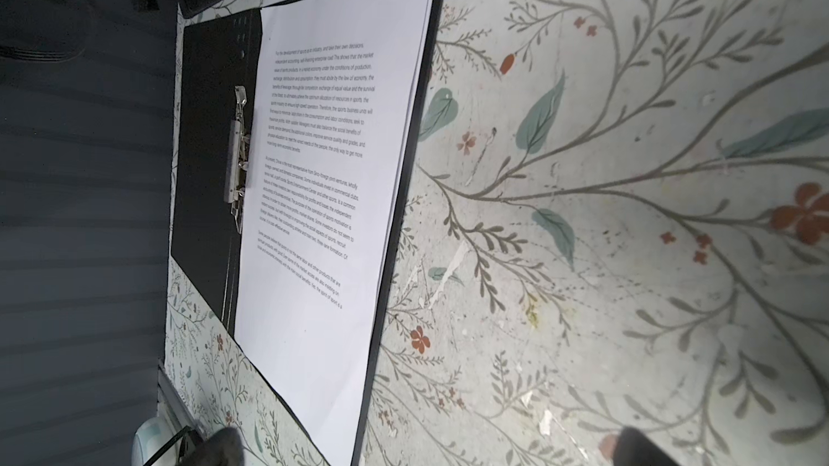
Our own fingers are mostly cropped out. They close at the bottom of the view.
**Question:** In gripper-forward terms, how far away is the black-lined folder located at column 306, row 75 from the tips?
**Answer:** Close to 24.7cm.

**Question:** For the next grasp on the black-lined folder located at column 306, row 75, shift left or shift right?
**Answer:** Left, I think.

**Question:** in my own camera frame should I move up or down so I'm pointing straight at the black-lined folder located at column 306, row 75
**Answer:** Nudge it up.

